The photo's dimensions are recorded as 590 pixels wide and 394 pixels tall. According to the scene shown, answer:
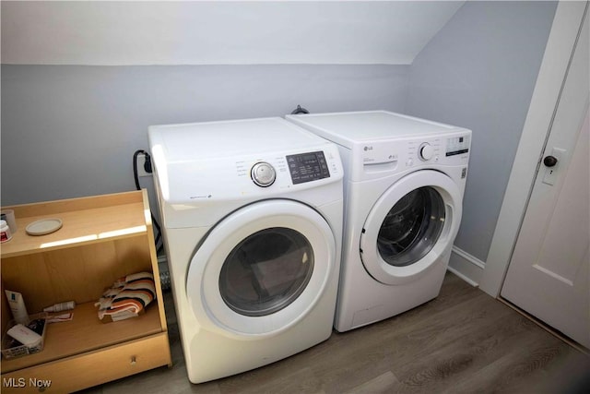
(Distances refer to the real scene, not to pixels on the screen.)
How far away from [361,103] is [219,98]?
873 millimetres

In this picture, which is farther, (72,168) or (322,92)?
(322,92)

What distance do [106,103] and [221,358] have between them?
113 centimetres

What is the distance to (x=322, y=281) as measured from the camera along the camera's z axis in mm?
1306

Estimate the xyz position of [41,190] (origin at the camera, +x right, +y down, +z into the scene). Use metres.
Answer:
(-1.08, -0.03, 1.47)

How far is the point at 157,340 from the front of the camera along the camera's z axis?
1.28m

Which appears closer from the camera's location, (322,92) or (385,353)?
(385,353)

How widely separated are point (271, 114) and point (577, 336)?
5.80 ft

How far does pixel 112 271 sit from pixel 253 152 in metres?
0.91

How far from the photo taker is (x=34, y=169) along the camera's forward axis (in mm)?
1429

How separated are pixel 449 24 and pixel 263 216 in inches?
61.8

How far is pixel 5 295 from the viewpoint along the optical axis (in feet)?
4.25

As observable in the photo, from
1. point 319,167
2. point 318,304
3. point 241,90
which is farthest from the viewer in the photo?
point 241,90

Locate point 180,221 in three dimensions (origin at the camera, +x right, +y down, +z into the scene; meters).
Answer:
(-0.33, 0.07, 1.00)

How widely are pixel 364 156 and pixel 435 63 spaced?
3.66ft

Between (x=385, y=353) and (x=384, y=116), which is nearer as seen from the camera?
(x=385, y=353)

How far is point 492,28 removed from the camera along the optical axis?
5.40 ft

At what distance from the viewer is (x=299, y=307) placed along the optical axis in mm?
1312

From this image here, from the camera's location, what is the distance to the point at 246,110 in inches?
68.7

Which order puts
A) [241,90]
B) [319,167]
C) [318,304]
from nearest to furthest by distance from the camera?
[319,167], [318,304], [241,90]

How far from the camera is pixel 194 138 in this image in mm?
1269

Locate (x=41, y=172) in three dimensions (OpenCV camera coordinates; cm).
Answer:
(-106, -10, 144)

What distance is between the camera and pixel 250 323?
1.23 meters
